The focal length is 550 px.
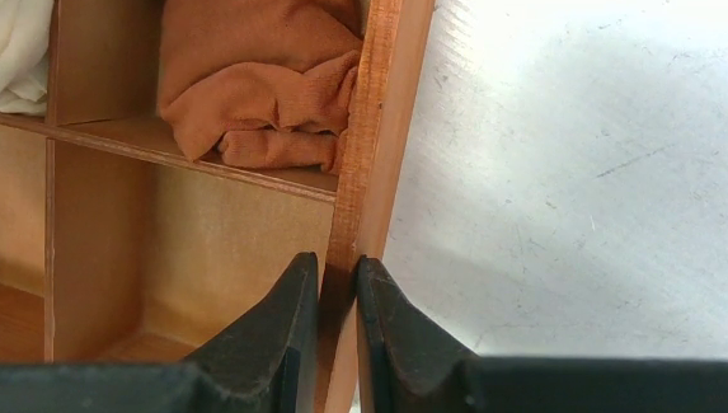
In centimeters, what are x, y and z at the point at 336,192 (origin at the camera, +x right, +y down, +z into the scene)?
(-0.7, -0.3, 12.6)

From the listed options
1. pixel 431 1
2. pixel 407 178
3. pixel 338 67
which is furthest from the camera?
pixel 407 178

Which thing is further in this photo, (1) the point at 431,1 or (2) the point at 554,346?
(2) the point at 554,346

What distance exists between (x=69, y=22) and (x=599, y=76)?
14.2cm

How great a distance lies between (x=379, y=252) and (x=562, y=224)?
5.5 cm

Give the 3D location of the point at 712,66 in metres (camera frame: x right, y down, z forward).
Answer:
(0.092, -0.037, 0.147)

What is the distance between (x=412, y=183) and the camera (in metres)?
0.175

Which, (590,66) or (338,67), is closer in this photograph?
(338,67)

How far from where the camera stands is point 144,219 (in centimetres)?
19.2

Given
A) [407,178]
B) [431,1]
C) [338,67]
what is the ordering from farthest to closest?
[407,178]
[431,1]
[338,67]

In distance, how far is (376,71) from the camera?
0.388ft

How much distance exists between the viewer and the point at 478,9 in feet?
0.518

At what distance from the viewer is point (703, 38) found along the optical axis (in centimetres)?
14.6

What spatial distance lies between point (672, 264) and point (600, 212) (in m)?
0.025

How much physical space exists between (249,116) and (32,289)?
0.144m

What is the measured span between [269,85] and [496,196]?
0.255 feet

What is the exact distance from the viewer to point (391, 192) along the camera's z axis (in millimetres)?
166

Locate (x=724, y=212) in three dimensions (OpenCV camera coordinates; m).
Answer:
(0.100, 0.002, 0.155)

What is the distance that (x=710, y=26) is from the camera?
14.5 cm

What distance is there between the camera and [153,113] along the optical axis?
6.87 inches

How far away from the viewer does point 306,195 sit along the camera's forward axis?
13.2 centimetres

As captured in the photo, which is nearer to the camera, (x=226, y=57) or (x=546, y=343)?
(x=226, y=57)

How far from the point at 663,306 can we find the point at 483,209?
0.060m
